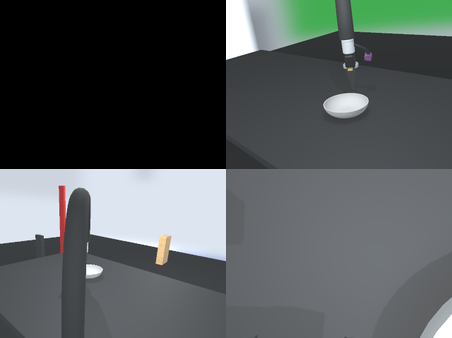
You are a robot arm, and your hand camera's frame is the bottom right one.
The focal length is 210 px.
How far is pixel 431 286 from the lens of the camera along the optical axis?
0.175 m

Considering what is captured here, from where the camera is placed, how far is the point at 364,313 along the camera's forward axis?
6.73 inches

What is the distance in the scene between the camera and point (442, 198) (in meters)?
0.167

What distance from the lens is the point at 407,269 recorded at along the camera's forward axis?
17.1 centimetres

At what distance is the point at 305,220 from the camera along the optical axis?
156mm

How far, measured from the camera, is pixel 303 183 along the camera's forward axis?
15.3cm
